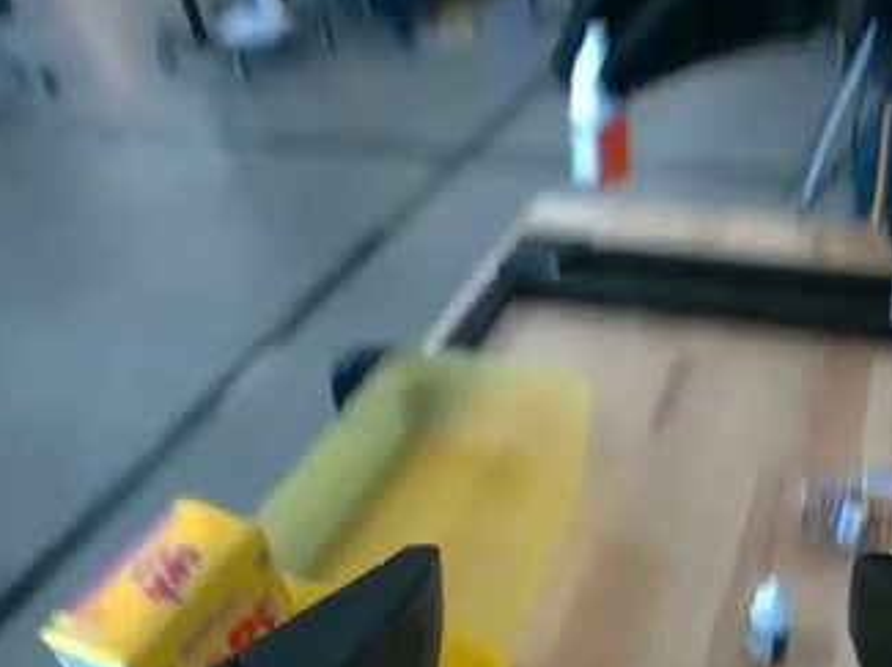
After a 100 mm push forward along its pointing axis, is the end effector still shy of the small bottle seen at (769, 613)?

yes

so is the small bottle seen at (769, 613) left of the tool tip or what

no

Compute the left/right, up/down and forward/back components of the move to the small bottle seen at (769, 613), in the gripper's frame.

right 81 mm, down 162 mm and forward 257 mm

